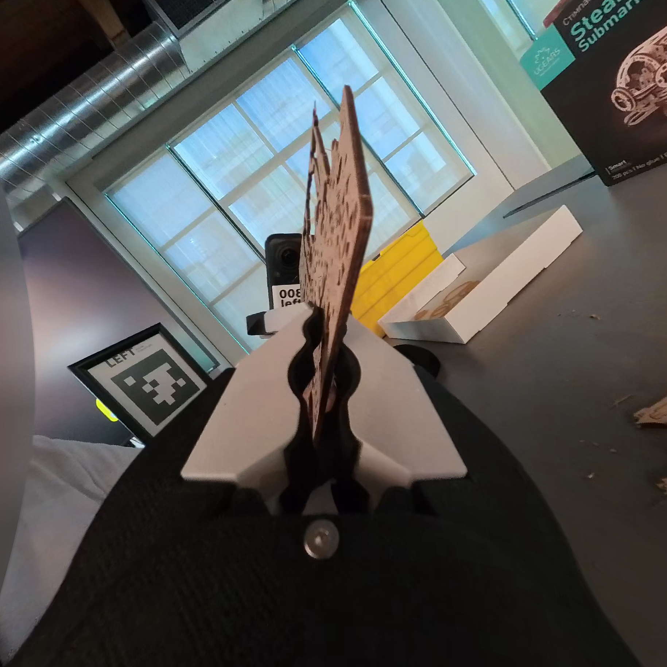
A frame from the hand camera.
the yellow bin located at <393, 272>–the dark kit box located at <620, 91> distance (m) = 0.29
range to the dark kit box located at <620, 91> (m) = 0.28
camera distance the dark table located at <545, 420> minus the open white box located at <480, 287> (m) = -0.12
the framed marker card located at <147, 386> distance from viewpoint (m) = 0.71
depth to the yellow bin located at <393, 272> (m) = 0.47
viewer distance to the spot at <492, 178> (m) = 3.10
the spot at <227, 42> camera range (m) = 2.14
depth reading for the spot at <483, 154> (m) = 3.08
